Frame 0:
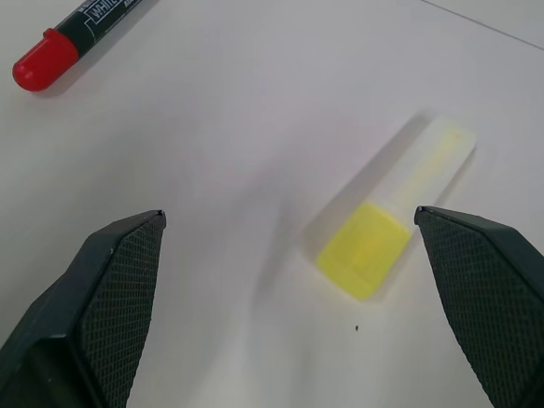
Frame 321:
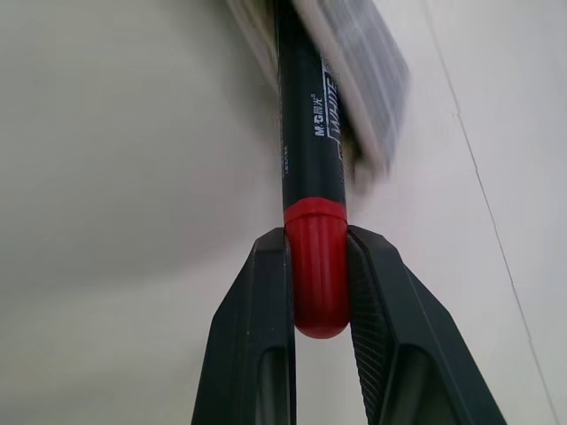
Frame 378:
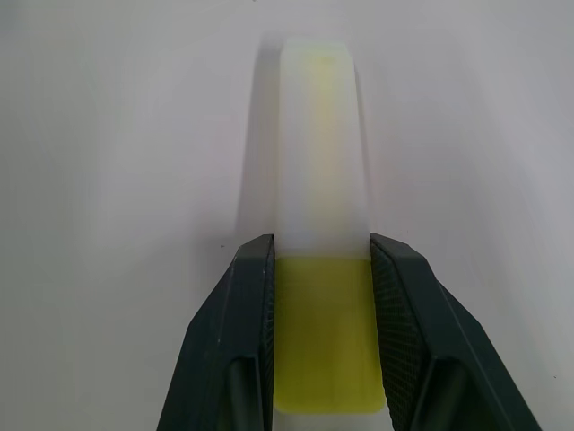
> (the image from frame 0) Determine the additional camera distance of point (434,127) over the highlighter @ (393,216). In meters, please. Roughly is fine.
approximately 0.03 meters
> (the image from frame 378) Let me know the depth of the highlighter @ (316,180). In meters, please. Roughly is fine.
approximately 0.10 meters
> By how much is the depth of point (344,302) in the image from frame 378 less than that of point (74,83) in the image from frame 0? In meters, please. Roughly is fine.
0.11 meters
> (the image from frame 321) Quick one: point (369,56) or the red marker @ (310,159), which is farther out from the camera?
point (369,56)
